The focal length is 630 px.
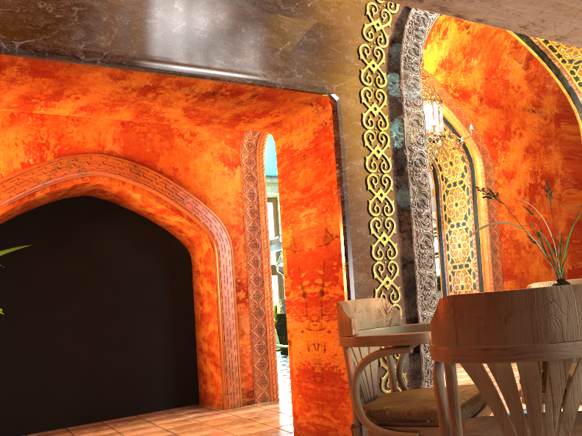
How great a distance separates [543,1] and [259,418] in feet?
16.7

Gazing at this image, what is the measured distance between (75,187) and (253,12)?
3476 mm

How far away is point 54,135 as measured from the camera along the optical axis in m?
7.12

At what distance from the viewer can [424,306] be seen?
4795mm

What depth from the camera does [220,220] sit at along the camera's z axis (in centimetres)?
768

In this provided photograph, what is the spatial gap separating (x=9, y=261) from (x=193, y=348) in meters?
2.26

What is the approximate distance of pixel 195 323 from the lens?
824cm

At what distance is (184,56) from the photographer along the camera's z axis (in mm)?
4386

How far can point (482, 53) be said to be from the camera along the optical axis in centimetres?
963

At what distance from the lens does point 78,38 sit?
13.5ft

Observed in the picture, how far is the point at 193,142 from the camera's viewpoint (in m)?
7.72

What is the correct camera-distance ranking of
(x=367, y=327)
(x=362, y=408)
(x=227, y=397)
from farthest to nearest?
(x=227, y=397), (x=367, y=327), (x=362, y=408)

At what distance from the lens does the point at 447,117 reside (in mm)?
9487

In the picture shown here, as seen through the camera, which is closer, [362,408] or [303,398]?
[362,408]

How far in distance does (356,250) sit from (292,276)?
0.94 meters

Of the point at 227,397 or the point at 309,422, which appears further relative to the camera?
the point at 227,397

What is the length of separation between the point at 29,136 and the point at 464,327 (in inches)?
242

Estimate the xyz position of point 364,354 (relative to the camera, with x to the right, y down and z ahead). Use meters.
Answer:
(0.39, 0.71, 3.23)

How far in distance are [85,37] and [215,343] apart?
4.29m

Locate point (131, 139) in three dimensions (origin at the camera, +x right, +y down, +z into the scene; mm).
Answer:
(-1727, -846, 7435)

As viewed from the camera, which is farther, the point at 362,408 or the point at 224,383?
the point at 224,383

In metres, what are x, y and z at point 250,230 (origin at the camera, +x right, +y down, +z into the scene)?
(-0.47, 0.15, 7.84)

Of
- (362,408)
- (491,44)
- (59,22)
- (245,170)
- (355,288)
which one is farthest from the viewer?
(491,44)
